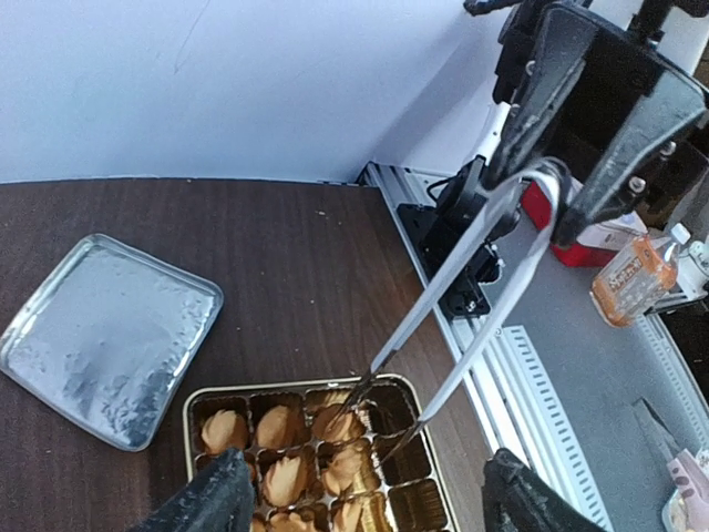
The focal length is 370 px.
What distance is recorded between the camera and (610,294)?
1.709 feet

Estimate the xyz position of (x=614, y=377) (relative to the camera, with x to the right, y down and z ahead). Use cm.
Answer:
(37.3, 14.9, 45.9)

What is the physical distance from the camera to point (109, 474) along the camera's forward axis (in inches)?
8.62

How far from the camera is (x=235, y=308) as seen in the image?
14.13 inches

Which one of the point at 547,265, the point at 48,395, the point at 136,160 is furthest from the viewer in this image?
the point at 547,265

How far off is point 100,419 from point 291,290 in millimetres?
233

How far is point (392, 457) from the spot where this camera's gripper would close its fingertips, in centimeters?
19.1

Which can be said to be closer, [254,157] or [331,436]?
[331,436]

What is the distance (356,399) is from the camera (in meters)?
0.28

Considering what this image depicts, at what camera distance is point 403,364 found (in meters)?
0.38

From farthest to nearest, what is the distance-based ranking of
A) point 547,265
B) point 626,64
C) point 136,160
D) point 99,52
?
point 547,265, point 136,160, point 99,52, point 626,64

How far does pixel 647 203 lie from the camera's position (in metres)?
0.13

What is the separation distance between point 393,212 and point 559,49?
1.469 feet

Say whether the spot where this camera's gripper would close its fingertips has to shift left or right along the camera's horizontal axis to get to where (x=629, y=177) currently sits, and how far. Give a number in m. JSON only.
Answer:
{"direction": "right", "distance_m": 0.073}

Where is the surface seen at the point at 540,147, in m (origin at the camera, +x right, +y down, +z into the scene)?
(0.054, -0.040, 0.102)

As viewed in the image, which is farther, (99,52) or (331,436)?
(99,52)

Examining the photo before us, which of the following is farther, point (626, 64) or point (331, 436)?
point (331, 436)

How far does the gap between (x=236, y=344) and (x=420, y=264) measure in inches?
10.21

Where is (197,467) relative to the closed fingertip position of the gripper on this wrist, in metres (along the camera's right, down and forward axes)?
(-0.113, 0.074, 0.119)

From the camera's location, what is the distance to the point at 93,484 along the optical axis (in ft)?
0.68

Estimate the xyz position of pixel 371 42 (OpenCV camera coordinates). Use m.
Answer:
(0.010, -0.316, 0.436)

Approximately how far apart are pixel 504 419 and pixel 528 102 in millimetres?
360

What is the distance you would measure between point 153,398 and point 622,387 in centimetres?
59.6

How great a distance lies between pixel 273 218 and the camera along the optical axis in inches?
17.99

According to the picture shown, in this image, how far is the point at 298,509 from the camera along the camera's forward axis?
220mm

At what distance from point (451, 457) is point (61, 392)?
363mm

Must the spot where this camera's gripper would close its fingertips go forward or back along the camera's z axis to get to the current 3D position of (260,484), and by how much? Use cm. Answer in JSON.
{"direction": "forward", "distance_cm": 13.3}
